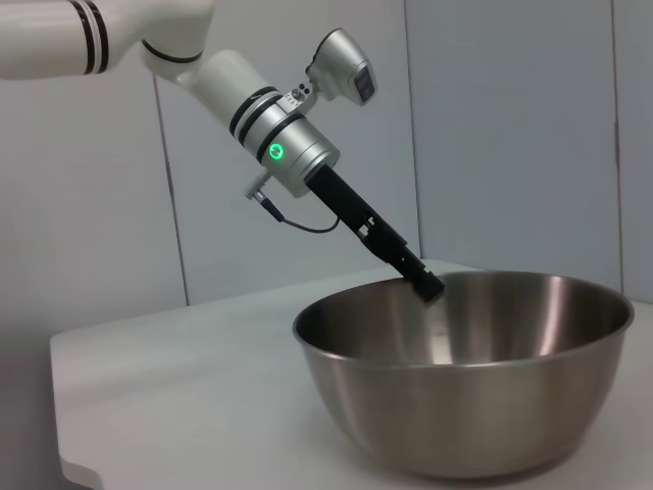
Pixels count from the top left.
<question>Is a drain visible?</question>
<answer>No</answer>
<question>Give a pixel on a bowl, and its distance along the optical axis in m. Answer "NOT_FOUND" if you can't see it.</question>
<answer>(470, 379), 0.333m</answer>
